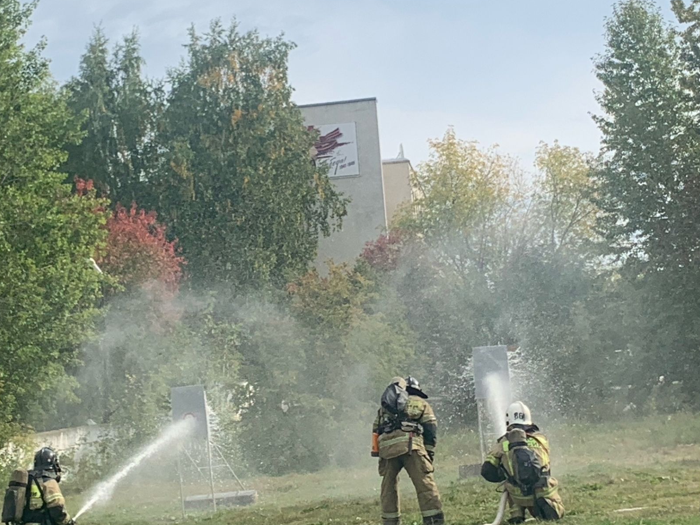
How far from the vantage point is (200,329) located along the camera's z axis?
35.9m

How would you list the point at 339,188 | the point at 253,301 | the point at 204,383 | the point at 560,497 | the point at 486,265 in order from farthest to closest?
1. the point at 339,188
2. the point at 486,265
3. the point at 253,301
4. the point at 204,383
5. the point at 560,497

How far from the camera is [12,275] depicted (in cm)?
2376

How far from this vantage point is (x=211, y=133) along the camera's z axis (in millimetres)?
45214

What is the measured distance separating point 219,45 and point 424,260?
42.7 feet

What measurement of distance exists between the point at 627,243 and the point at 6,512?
29.2 m

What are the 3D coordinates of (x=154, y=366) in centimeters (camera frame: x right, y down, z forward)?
(-592, 315, 3219)

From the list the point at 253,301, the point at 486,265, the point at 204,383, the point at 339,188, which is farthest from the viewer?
the point at 339,188

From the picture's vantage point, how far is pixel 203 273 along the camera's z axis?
144 feet

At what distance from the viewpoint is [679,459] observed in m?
20.7

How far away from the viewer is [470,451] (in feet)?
94.5

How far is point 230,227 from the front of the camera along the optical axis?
4414 cm

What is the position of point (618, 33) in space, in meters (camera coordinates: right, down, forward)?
(9.81, -8.37, 38.84)

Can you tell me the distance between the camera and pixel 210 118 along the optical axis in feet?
149

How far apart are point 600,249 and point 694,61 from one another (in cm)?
872

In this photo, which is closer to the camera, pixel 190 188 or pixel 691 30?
pixel 691 30

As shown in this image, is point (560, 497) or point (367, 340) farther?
point (367, 340)

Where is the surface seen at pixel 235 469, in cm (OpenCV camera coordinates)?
(-327, 590, 3022)

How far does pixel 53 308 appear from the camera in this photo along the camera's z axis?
2613 cm

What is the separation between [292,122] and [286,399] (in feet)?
55.4

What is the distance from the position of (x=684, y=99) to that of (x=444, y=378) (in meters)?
12.1

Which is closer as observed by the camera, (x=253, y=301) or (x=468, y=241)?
(x=253, y=301)

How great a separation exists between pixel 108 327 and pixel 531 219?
25.3m
